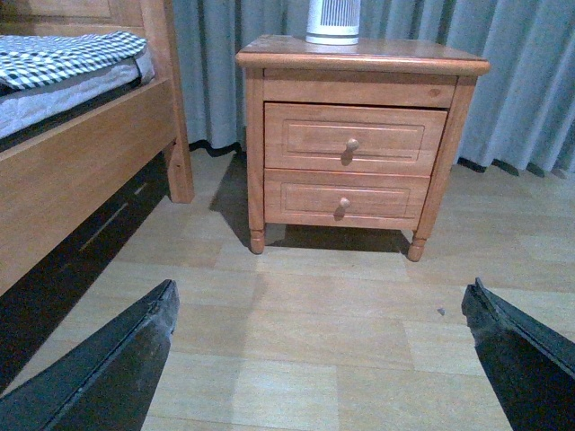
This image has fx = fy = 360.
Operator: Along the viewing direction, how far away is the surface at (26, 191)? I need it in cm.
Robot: I'd estimate 47.3cm.
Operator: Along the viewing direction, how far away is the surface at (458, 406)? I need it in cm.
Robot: I'd estimate 58.3cm.
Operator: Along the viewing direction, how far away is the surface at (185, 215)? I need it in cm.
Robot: I'd estimate 107.4cm.
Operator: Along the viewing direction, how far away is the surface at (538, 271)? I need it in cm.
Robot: I'd estimate 88.0cm.
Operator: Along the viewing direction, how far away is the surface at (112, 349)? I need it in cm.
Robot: I'd estimate 7.2cm.
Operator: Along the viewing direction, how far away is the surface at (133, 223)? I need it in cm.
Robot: I'd estimate 100.8cm.
